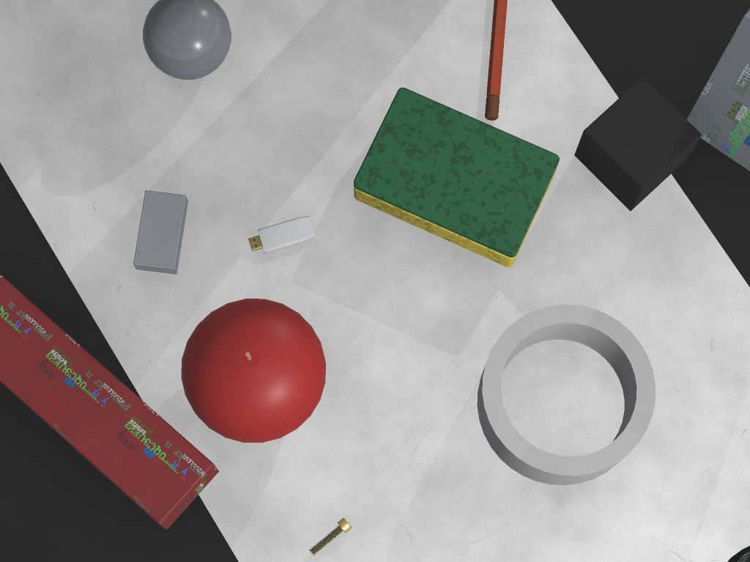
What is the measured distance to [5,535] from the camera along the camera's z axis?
0.98 metres

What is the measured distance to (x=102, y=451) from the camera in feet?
3.12

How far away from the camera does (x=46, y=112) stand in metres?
1.03

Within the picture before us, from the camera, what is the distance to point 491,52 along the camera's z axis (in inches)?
40.84

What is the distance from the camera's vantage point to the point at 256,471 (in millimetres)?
983

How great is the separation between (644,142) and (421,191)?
132 millimetres

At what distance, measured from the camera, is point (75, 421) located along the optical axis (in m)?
0.95

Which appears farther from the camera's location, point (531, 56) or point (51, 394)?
point (531, 56)

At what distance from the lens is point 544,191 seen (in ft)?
3.25

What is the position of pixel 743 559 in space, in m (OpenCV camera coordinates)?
(0.200, 0.151, 0.915)

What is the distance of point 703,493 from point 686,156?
201 millimetres

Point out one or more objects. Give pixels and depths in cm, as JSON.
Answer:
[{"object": "sponge", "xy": [455, 176], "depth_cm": 99.3}, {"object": "block", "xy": [160, 232], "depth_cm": 100.2}]

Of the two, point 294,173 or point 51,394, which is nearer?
point 51,394

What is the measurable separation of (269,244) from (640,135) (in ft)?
0.75

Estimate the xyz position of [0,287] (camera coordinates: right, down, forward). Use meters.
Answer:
(-0.215, 0.004, 0.971)

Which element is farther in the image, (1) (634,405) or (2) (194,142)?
(2) (194,142)

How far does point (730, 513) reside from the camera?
38.49 inches

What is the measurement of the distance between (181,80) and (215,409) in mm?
225
